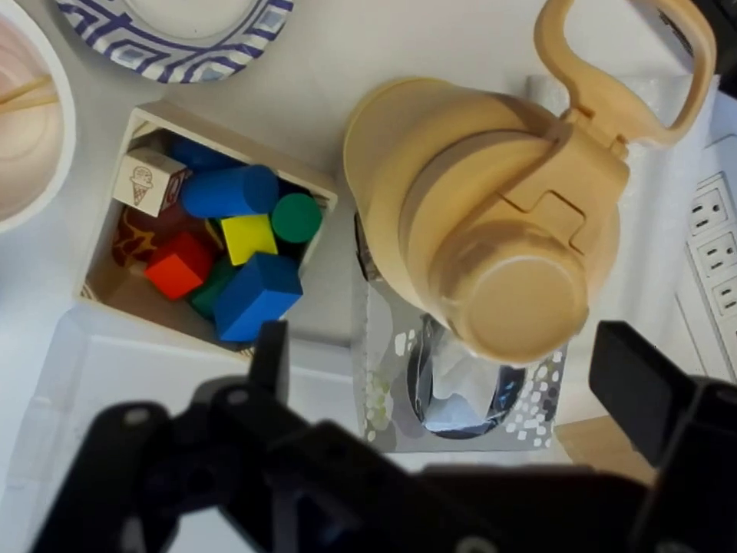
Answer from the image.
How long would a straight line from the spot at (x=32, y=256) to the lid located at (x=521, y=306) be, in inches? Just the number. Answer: 15
